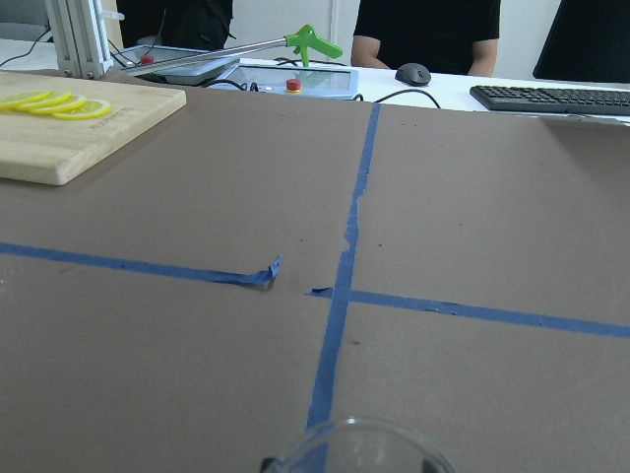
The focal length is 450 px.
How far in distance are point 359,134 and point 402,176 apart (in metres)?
0.109

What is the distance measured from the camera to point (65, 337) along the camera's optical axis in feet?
0.763

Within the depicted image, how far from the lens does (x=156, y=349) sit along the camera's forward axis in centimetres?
22.9

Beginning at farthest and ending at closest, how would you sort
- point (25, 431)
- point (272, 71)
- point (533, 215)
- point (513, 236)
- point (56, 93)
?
1. point (272, 71)
2. point (56, 93)
3. point (533, 215)
4. point (513, 236)
5. point (25, 431)

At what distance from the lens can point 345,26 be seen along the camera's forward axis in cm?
233.0

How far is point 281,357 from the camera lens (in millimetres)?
228

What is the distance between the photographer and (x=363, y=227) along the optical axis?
1.110 ft

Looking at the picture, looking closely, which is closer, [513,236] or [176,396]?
[176,396]

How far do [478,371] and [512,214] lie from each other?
0.182m

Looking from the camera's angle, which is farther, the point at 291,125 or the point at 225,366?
the point at 291,125

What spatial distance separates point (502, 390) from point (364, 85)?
3.176ft

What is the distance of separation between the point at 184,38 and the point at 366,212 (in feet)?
4.359

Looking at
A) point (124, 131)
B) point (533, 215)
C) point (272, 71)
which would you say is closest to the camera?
point (533, 215)

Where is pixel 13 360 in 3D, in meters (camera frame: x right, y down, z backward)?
(-0.146, 0.060, -0.218)

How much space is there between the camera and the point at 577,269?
306mm

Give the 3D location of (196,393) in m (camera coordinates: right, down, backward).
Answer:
(-0.055, 0.072, -0.207)

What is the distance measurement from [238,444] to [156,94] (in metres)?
0.459

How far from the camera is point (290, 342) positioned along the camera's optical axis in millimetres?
237

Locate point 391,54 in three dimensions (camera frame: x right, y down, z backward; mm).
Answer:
(258, -619, -1564)

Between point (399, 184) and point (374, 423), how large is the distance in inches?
9.70

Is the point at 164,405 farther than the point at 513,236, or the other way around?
the point at 513,236

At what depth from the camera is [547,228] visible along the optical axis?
1.153ft

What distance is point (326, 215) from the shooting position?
35.1cm
